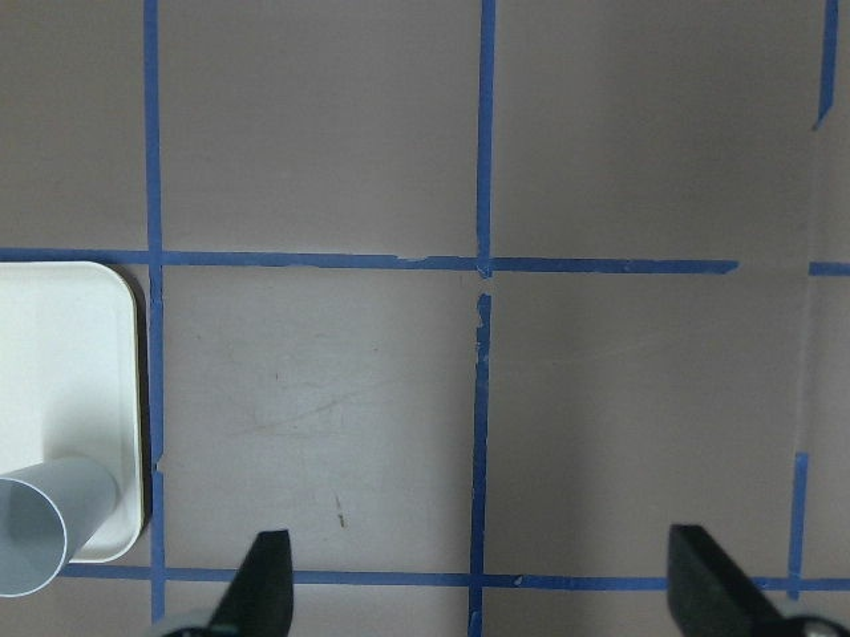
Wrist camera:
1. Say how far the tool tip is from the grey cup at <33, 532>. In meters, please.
0.408 meters
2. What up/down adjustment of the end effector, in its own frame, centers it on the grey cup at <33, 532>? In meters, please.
down by 0.122 meters
